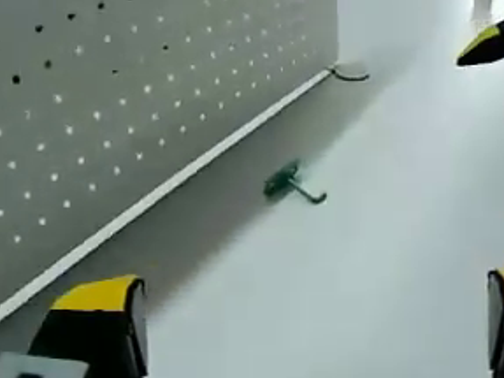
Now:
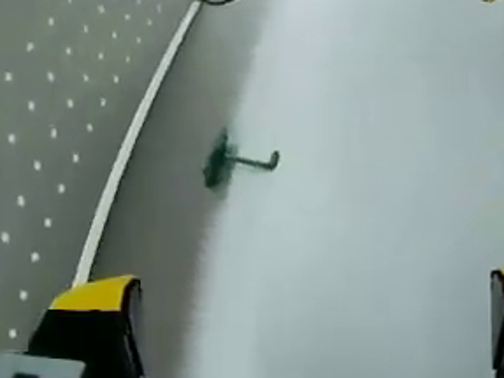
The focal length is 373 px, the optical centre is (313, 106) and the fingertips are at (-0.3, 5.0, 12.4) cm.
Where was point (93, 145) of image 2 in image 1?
[179, 143]
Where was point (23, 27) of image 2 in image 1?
[164, 33]
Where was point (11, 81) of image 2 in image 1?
[142, 63]
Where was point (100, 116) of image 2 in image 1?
[195, 126]
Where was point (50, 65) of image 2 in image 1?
[173, 70]
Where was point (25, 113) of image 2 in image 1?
[139, 91]
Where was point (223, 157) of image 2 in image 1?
[287, 180]
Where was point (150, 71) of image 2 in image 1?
[254, 111]
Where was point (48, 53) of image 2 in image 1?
[176, 60]
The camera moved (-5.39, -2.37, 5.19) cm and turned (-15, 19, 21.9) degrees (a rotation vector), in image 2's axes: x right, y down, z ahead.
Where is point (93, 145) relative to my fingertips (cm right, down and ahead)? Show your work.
Same point in image 1: (179, 143)
Lens distortion: too large to triangulate
Depth by eye ≈ 23.7 cm
Right of the camera ≈ -16.0 cm
Down from the camera ≈ 2.8 cm
Offset = (right, down, depth) − fingertips = (-16.0, 2.8, 23.7) − (-0.3, 5.0, 12.4) = (-15.7, -2.2, 11.3) cm
Would closing now pinch that exact spot? no
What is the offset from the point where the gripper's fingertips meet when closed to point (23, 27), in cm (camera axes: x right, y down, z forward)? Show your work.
Same point in image 1: (164, 33)
Lens distortion: too large to triangulate
Depth by eye ≈ 17.1 cm
Right of the camera ≈ -17.5 cm
Down from the camera ≈ -4.8 cm
Offset = (right, down, depth) − fingertips = (-17.5, -4.8, 17.1) − (-0.3, 5.0, 12.4) = (-17.2, -9.8, 4.7) cm
Would closing now pinch that exact spot? no
